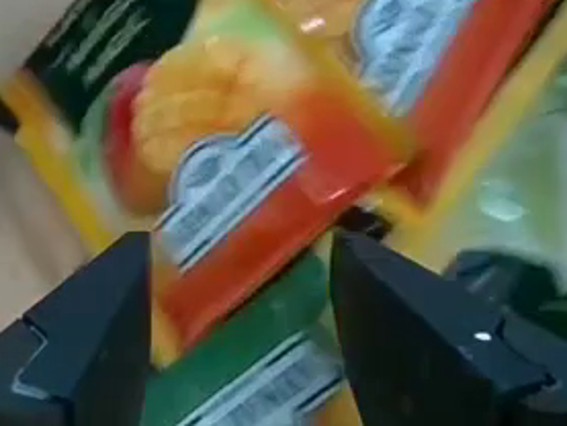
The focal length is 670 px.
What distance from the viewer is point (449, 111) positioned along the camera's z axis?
119 millimetres

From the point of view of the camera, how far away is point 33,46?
0.502 ft

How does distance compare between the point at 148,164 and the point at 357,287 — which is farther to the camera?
the point at 148,164

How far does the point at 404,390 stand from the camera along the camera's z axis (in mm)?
86

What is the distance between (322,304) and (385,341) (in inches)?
1.27

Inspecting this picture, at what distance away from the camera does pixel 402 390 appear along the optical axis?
0.09 meters

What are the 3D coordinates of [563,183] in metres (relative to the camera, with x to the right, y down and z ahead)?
(0.044, -0.005, 0.113)

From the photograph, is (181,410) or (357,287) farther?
(181,410)

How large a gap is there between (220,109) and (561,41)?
6.0cm

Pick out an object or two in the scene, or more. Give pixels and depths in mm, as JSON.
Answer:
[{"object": "orange sachet", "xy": [269, 148], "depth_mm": 124}]

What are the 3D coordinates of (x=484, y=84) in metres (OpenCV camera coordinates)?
(0.034, -0.022, 0.118)

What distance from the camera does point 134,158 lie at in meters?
0.13

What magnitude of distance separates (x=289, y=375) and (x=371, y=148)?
0.139 feet

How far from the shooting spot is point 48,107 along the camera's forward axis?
14.4cm

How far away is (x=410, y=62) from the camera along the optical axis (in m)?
0.12

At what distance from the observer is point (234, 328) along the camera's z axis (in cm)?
12.6

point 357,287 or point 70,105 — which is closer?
point 357,287

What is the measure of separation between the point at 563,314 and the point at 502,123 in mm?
32
